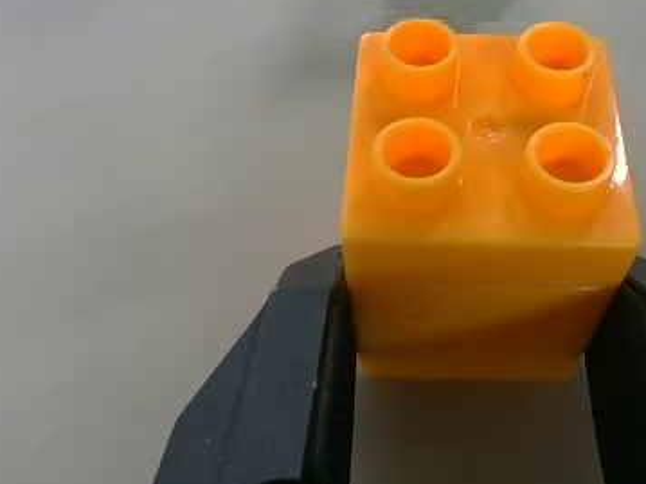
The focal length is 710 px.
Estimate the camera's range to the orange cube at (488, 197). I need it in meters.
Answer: 0.077 m
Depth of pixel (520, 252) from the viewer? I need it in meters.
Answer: 0.073 m
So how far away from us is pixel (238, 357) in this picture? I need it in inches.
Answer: 2.8 in
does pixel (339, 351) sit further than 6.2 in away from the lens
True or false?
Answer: false
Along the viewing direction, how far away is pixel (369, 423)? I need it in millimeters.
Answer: 87 mm
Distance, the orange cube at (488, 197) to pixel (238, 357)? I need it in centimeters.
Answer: 3.1 cm
